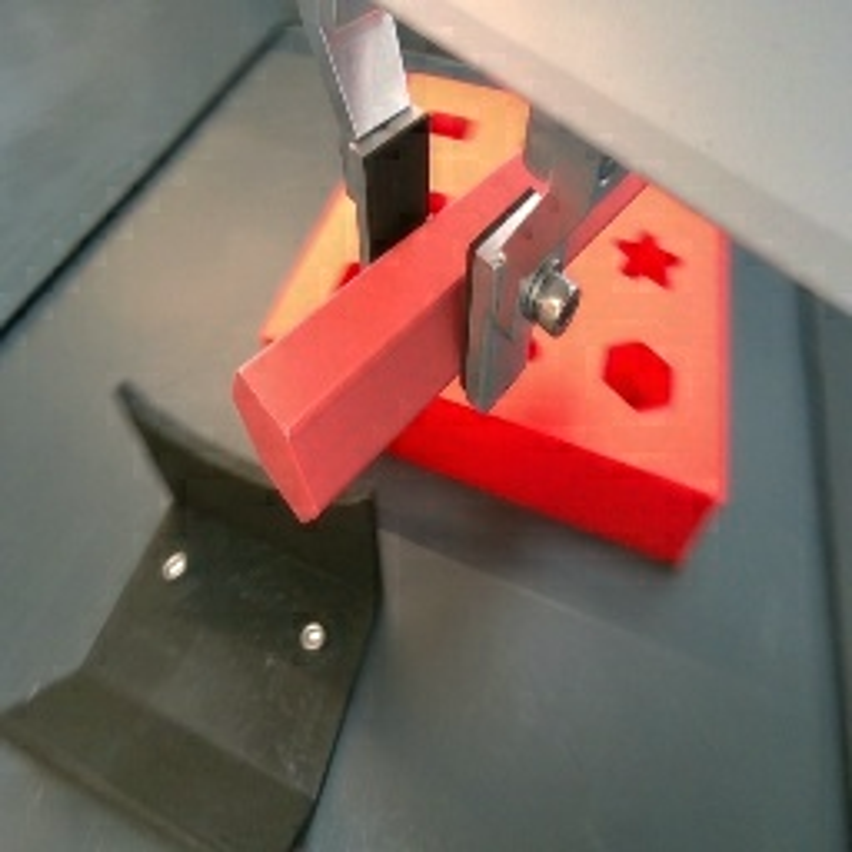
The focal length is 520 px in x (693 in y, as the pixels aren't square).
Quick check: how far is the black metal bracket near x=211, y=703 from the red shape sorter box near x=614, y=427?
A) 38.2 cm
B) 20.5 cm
B

